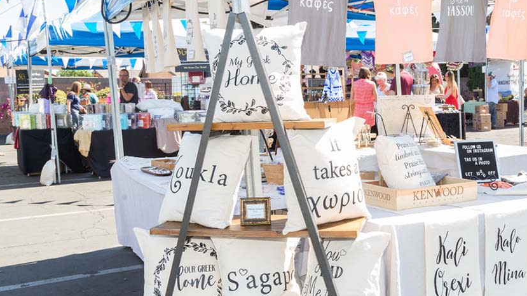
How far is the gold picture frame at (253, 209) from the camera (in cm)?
234.0
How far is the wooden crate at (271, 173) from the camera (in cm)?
359.4
